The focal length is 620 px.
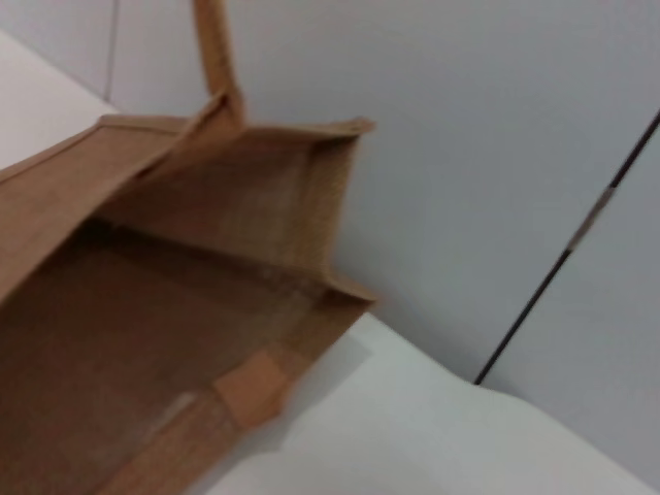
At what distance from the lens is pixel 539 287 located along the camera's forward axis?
1.296 ft

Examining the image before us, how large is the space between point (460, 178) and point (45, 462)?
277 millimetres

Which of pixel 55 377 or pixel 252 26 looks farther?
pixel 252 26

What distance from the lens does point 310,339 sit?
0.393 m

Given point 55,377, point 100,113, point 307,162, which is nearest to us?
point 55,377

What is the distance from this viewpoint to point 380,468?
13.59 inches

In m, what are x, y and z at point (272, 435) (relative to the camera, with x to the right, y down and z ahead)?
(-0.035, 0.101, 0.341)

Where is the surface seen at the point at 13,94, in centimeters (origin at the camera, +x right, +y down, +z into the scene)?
(-26.6, -12.7, 51.9)

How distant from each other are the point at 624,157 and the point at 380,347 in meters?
0.189

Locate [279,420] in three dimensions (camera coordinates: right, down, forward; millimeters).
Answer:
(-32, 96, 350)

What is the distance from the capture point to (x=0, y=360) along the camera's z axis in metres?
0.326

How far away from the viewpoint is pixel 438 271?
1.420 ft

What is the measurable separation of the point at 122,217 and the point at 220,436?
0.569 feet

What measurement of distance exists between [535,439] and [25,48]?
1.806ft

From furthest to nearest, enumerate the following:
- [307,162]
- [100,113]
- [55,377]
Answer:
[100,113]
[307,162]
[55,377]

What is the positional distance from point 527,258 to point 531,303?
3.2cm

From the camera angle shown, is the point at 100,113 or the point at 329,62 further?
the point at 100,113

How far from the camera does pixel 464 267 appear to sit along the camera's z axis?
42.0cm

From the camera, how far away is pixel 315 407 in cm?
36.4

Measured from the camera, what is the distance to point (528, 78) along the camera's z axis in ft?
1.146

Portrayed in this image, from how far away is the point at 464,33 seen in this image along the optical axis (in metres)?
0.360

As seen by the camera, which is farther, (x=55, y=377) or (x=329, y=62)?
(x=329, y=62)

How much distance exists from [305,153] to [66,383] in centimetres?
19.1
